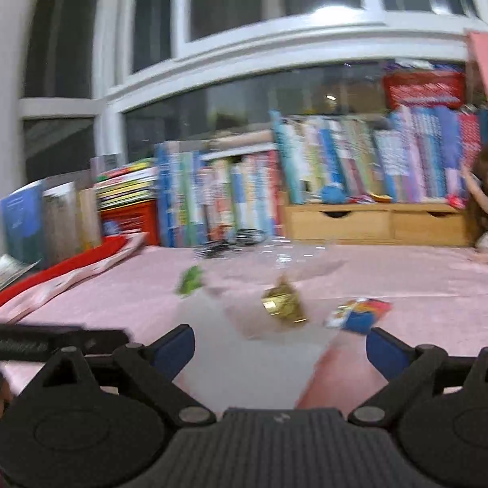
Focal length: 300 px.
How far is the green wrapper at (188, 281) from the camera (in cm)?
41.8
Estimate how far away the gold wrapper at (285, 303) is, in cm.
37.9
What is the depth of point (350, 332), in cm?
33.0
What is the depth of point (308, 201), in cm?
72.5
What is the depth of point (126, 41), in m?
0.877
